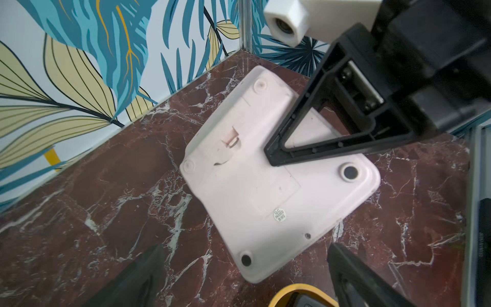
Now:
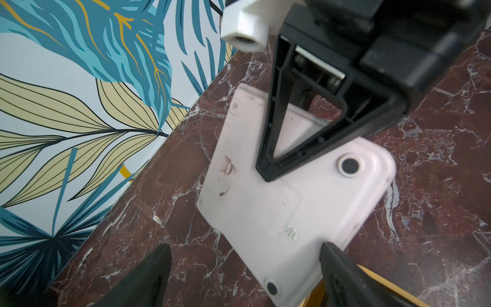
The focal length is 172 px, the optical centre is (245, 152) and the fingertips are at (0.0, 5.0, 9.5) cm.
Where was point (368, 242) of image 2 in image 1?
[318, 266]
